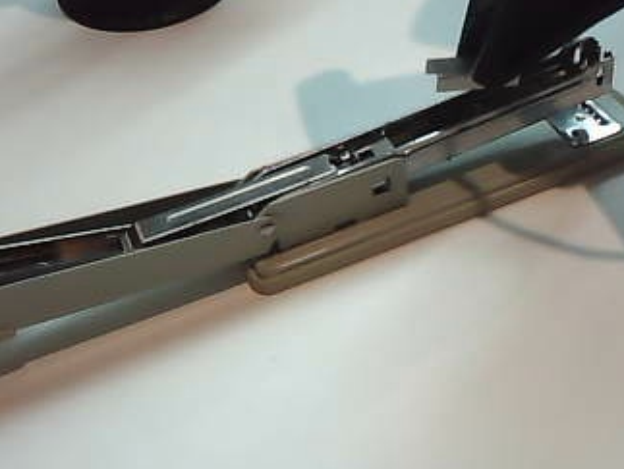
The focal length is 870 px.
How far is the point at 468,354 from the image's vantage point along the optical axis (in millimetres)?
263

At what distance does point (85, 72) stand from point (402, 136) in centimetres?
16.7

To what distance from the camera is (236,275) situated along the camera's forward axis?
298 mm

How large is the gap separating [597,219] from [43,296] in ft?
0.59

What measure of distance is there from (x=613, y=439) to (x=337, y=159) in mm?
123

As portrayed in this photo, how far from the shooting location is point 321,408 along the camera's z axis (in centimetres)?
25.6

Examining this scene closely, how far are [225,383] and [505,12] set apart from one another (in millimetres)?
141

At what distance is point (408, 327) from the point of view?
27.3cm

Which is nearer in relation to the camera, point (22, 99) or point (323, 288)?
point (323, 288)

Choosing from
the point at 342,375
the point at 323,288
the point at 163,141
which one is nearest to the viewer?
the point at 342,375

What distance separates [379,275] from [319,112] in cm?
9.2

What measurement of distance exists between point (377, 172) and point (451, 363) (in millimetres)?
67

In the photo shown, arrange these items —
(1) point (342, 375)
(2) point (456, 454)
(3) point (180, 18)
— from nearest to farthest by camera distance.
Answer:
(2) point (456, 454) < (1) point (342, 375) < (3) point (180, 18)

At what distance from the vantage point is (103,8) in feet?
1.37

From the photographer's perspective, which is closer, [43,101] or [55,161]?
[55,161]

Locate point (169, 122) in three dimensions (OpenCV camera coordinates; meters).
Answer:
(-0.057, -0.045, 0.363)

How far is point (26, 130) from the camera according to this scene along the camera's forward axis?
0.37m

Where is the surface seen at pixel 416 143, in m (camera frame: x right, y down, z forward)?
(0.034, -0.030, 0.288)

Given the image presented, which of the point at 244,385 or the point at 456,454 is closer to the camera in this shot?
the point at 456,454

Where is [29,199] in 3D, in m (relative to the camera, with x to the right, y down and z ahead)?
(-0.103, -0.013, 0.339)

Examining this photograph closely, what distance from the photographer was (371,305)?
28.1cm

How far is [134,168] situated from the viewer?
34.4 cm

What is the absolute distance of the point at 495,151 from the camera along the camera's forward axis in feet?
1.02
